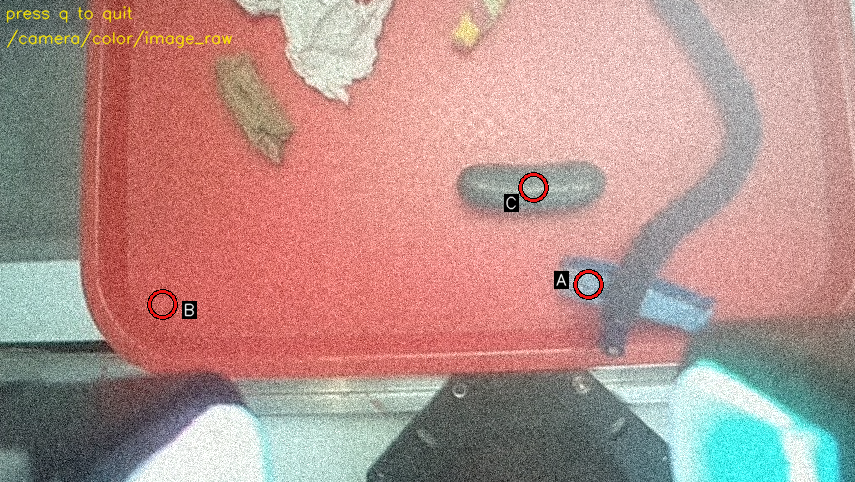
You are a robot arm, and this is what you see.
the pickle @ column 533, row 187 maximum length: 7 cm
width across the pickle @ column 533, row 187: 2 cm
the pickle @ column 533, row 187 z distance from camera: 28 cm
